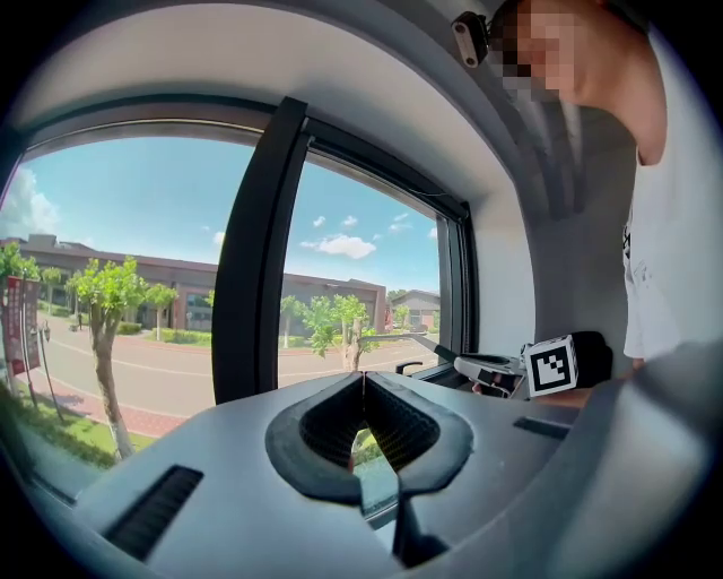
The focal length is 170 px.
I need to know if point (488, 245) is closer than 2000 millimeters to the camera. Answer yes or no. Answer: yes
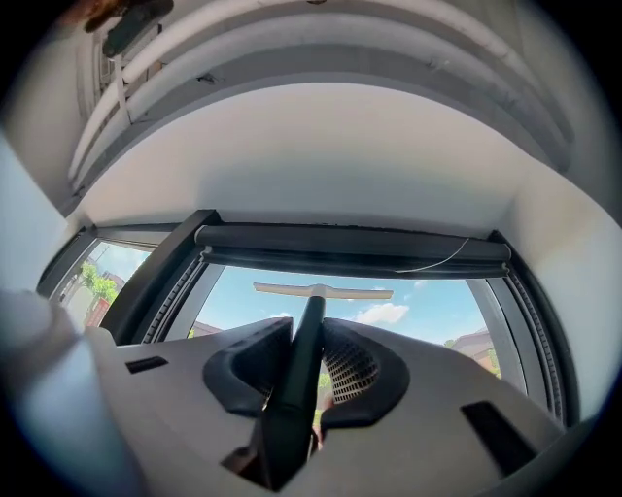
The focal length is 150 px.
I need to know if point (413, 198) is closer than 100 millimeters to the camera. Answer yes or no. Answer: no
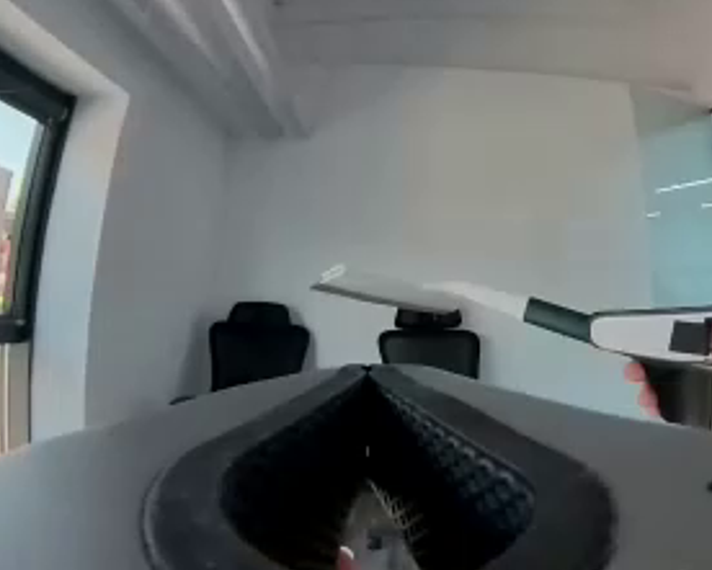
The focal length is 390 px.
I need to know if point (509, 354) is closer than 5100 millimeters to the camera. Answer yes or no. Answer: yes
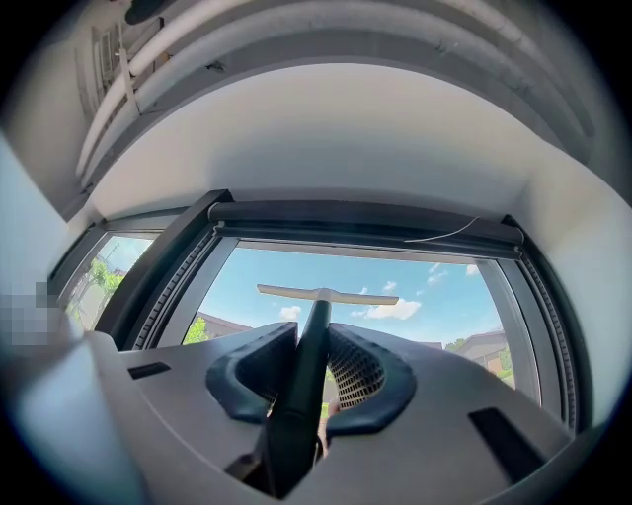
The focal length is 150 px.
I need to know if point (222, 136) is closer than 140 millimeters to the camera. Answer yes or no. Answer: no
